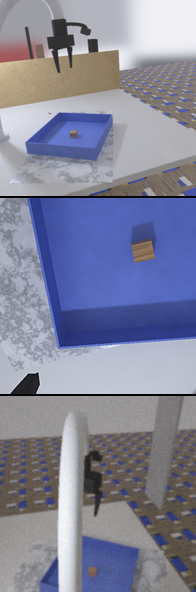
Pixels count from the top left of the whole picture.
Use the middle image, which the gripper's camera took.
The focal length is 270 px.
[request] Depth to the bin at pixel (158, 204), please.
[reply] 0.419 m
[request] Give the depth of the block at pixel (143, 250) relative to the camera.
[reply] 0.423 m
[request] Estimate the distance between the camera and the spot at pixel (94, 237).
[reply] 0.446 m
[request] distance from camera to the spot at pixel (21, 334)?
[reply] 0.526 m
